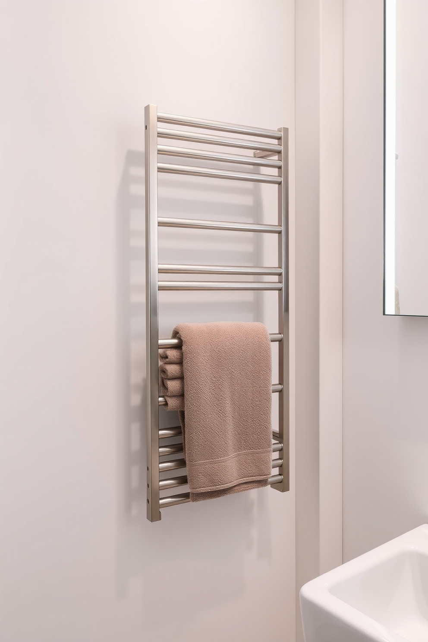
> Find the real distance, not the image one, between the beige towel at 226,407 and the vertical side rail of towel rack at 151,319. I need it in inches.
Looks like 11.6 in.
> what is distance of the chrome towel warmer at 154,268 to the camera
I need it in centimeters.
I'd say 169.4 cm.
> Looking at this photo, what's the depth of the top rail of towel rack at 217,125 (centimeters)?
Maybe 177.6 cm.
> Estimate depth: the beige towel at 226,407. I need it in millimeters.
It's about 1765 mm away.
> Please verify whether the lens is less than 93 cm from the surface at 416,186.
No.
